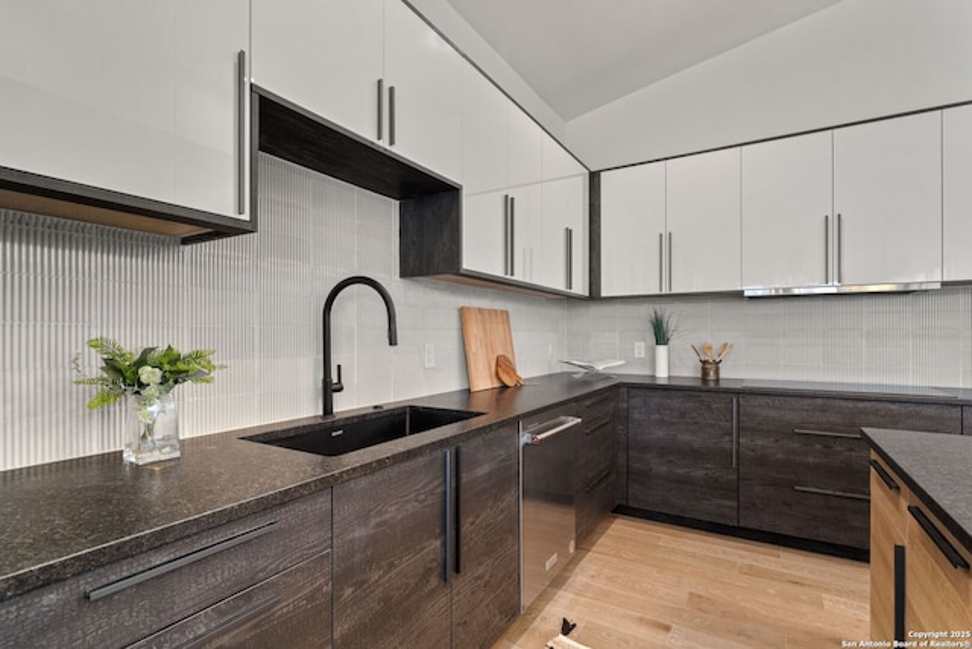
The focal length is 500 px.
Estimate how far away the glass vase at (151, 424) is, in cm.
115.5
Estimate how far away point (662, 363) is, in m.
3.363
